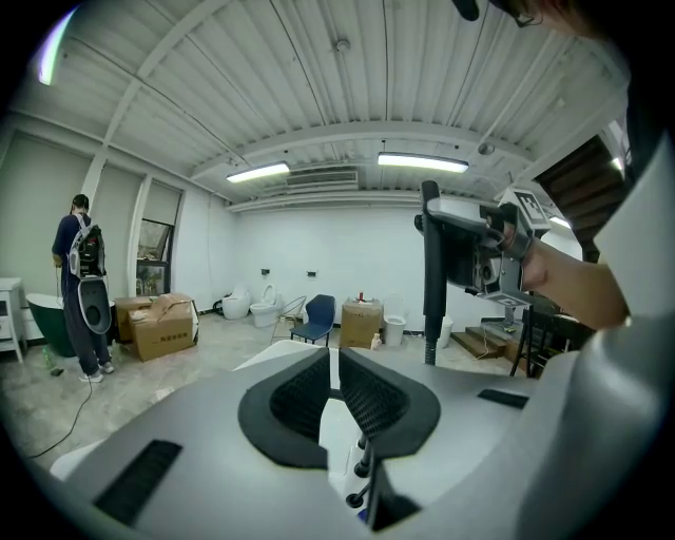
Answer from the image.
Q1. Work out how far the wand near [430, 273] is from the camera's viewpoint. Reply in plain English.
A1. 18cm, roughly.

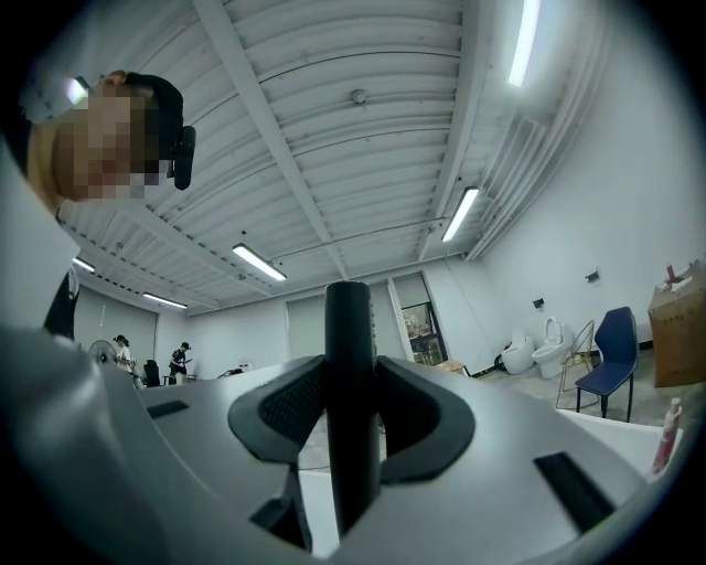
Q2. Work out how far the spot at [310, 136] is from the camera's viewpoint. Reply in plain English.
A2. 116cm, roughly.

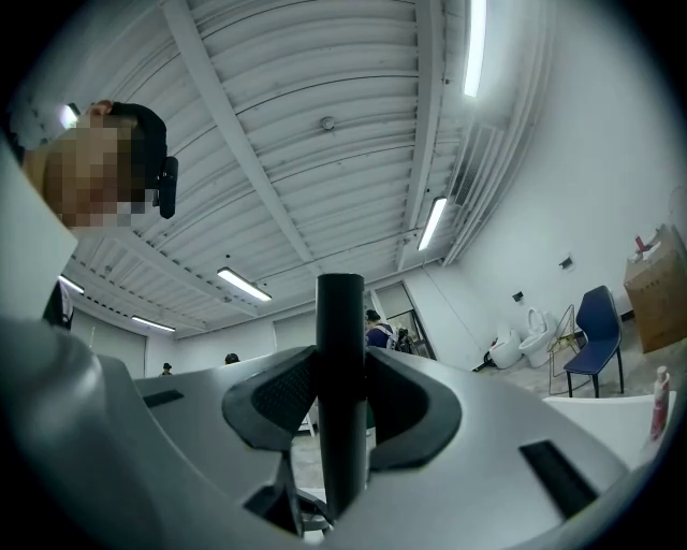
Q3. Work out how far the spot at [222, 343] is from the camera's viewpoint. Reply in plain English.
A3. 364cm, roughly.

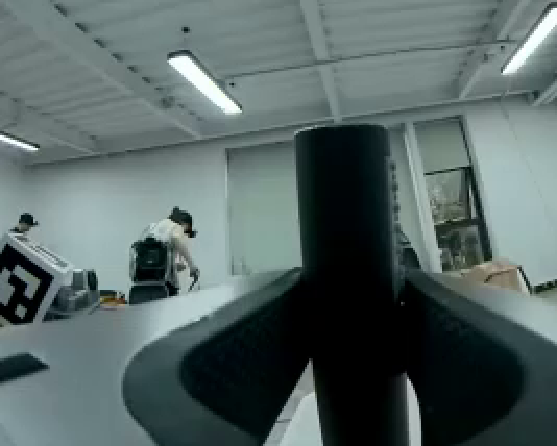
Q4. Work out how far the spot at [147, 163] is from the camera's viewpoint. Reply in plain English.
A4. 476cm, roughly.

